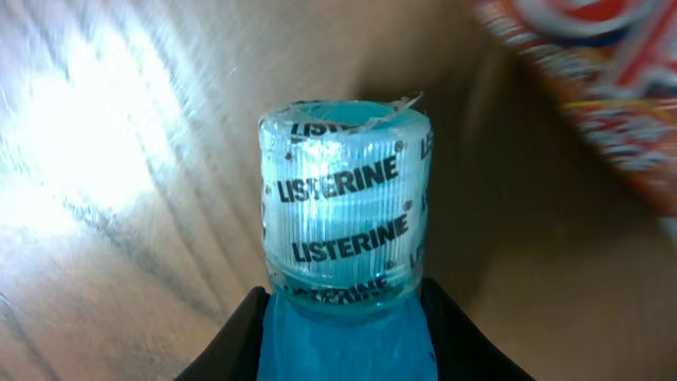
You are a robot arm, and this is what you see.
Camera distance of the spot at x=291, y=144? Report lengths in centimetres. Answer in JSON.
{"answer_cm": 6.5}
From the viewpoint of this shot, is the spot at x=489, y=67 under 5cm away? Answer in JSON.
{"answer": false}
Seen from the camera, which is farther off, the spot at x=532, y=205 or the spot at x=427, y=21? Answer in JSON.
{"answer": "spot at x=532, y=205"}
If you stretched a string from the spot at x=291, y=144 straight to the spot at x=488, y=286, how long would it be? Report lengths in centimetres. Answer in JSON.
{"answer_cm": 11.0}
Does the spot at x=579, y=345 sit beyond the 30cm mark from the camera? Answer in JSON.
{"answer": false}
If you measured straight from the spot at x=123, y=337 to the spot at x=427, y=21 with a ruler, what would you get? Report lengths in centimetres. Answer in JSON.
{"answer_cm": 15.6}
